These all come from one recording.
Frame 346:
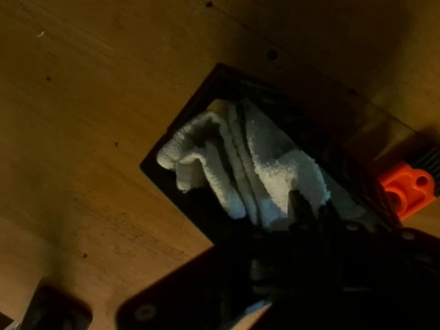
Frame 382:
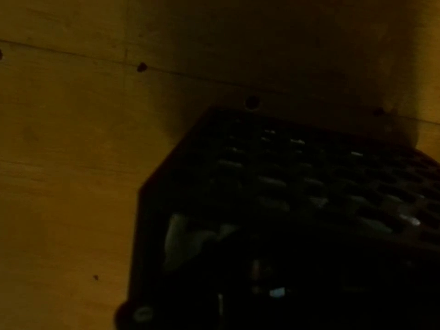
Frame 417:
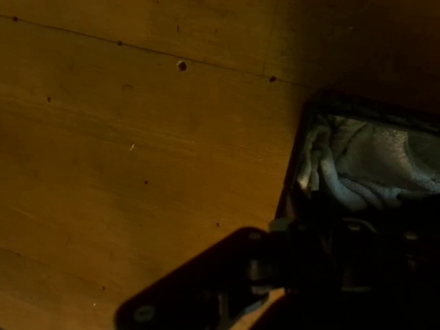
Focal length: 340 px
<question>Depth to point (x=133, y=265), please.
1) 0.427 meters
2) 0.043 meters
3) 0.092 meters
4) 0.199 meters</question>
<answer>1) 0.427 meters</answer>
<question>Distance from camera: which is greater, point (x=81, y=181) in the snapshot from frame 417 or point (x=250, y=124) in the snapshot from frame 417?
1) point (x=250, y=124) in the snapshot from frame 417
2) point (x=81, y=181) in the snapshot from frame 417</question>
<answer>2) point (x=81, y=181) in the snapshot from frame 417</answer>
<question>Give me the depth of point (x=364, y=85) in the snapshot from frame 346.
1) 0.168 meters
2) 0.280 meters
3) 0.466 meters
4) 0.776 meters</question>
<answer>2) 0.280 meters</answer>
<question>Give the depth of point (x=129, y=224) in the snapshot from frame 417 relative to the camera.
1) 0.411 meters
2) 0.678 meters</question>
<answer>1) 0.411 meters</answer>
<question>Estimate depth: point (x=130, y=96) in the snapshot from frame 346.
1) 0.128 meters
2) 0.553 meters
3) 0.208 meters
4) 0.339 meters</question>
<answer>4) 0.339 meters</answer>
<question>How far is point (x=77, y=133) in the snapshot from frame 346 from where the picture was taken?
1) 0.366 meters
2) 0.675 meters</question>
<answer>1) 0.366 meters</answer>
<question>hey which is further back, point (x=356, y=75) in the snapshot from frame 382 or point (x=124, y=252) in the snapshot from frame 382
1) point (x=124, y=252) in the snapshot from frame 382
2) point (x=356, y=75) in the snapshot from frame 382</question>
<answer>1) point (x=124, y=252) in the snapshot from frame 382</answer>
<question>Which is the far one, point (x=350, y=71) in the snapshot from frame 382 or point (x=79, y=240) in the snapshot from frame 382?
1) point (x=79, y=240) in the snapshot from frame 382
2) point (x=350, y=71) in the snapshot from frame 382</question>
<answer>1) point (x=79, y=240) in the snapshot from frame 382</answer>
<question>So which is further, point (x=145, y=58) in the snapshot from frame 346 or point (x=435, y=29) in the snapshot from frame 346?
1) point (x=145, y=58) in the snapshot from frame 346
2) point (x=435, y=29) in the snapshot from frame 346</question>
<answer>1) point (x=145, y=58) in the snapshot from frame 346</answer>
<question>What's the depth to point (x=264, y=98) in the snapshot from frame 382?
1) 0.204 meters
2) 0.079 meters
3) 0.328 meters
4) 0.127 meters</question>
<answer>1) 0.204 meters</answer>
